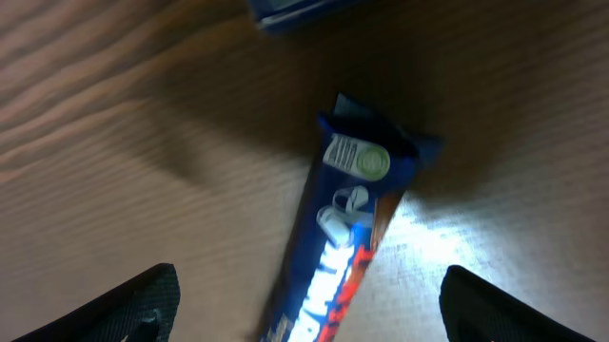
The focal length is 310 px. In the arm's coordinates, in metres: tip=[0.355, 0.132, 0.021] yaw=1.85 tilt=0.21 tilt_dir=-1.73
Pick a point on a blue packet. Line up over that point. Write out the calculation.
Blue packet: at (373, 157)
Going straight down, the gripper lands at: (310, 257)
Offset right in the image: about 0.018 m
Offset up in the image: about 0.037 m
Image right, in the arm's axes = (cos(yaw), sin(yaw)) = (cos(1.85), sin(1.85)) = (-0.276, 0.961)
Image up, in the arm's axes = (-sin(yaw), cos(yaw)) = (-0.961, -0.276)
Move = offset right * image right + offset up * image up = 0.018 * (-0.276, 0.961) + 0.037 * (-0.961, -0.276) = (-0.041, 0.007) m
Goal = tip + move = (0.355, 0.132) + (-0.041, 0.007) = (0.314, 0.139) m
Length of the move = sqrt((-0.041)^2 + 0.007^2) = 0.042 m
Lined up before the move (within 0.02 m)? 0.042 >= 0.02, so no
